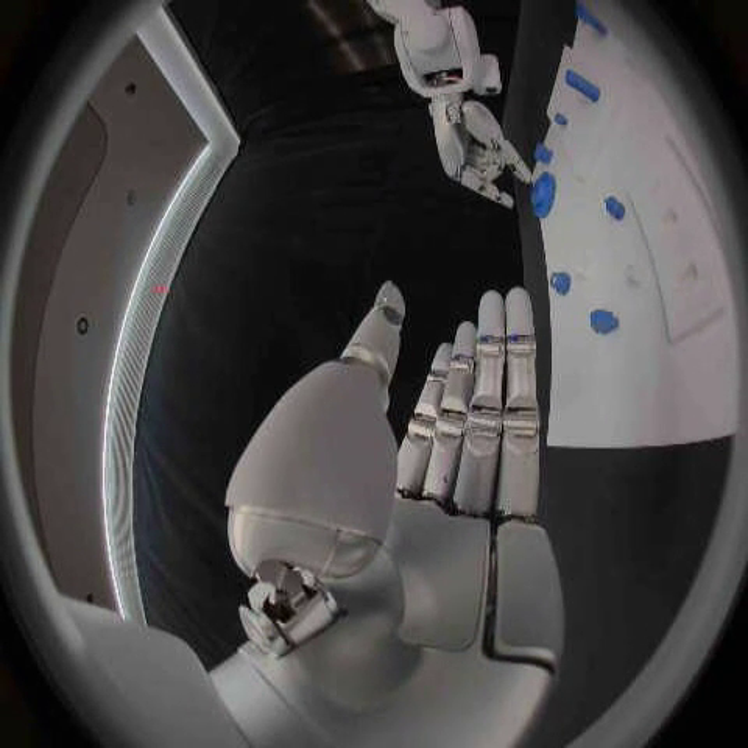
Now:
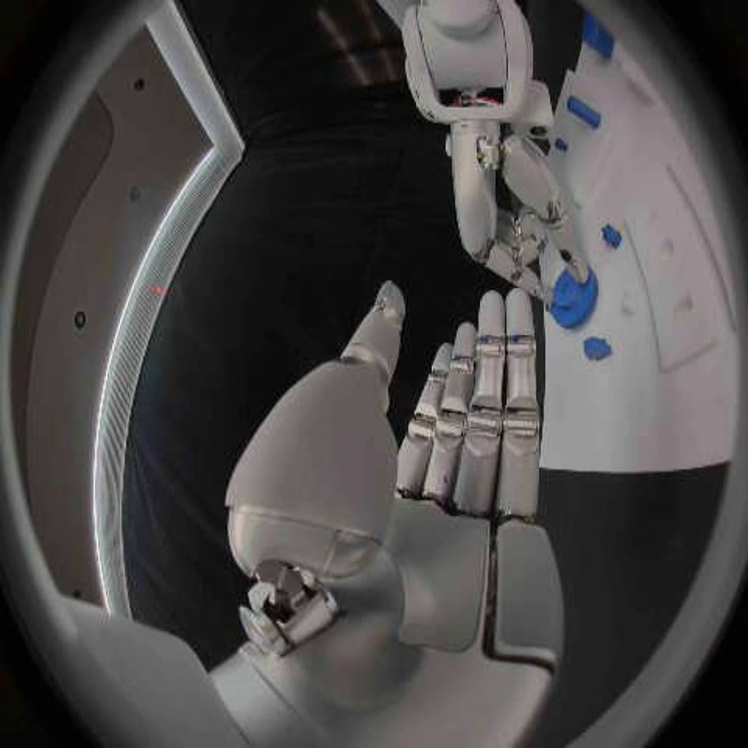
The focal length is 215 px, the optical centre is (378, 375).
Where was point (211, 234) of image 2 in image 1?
[210, 231]
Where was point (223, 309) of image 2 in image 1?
[226, 304]
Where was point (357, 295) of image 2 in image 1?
[359, 281]
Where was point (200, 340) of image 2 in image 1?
[203, 337]
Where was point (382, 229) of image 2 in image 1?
[382, 214]
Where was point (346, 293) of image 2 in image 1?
[348, 280]
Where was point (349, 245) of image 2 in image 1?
[350, 232]
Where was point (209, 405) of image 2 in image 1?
[215, 401]
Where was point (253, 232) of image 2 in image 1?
[252, 226]
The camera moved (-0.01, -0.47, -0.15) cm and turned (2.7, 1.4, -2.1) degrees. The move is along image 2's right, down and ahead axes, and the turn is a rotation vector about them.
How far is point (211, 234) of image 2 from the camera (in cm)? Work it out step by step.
Match in image 1: (210, 231)
Lens distortion: too large to triangulate
Depth ~ 88.2 cm
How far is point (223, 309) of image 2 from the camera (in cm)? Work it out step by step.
Match in image 1: (226, 304)
Lens distortion: too large to triangulate
Depth ~ 75.7 cm
